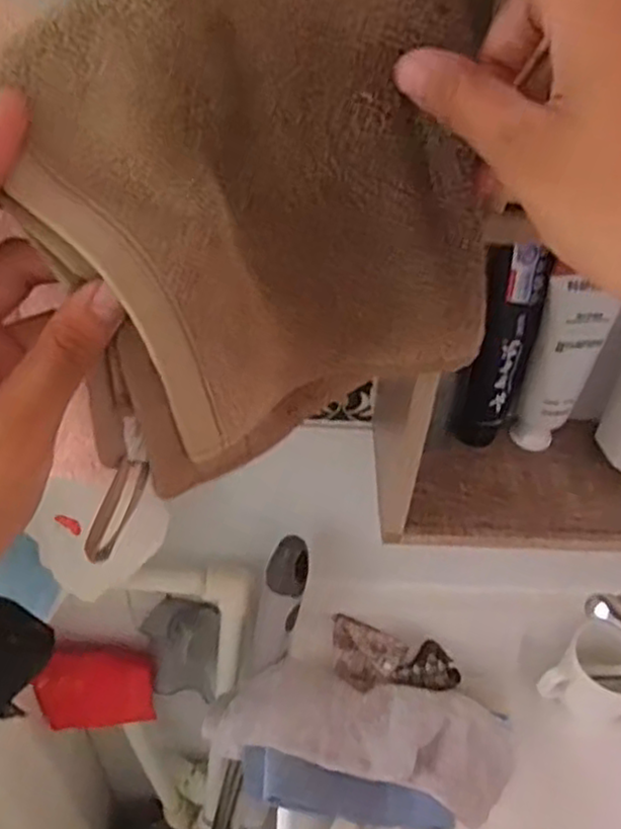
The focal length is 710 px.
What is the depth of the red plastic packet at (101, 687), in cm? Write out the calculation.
Edge pixels: (33, 686), (154, 686)
Physical span ≈ 13.6 cm
Span in pixels = 154 - 33 = 121 px
Distance = focal length × physical span / span in pixels = 710 × 13.6 / 121 = 79.8 cm
